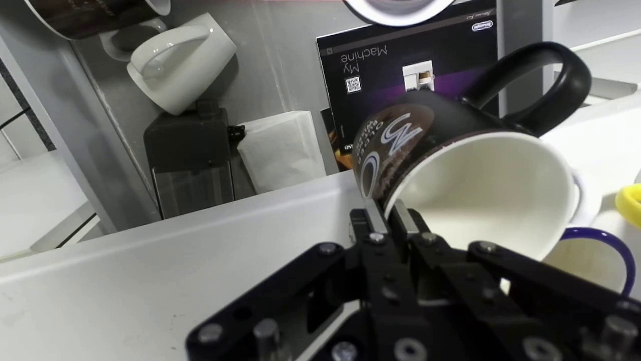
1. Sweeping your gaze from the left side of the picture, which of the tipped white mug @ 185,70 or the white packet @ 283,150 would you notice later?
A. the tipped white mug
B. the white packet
B
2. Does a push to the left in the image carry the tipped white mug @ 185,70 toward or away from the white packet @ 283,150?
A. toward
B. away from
B
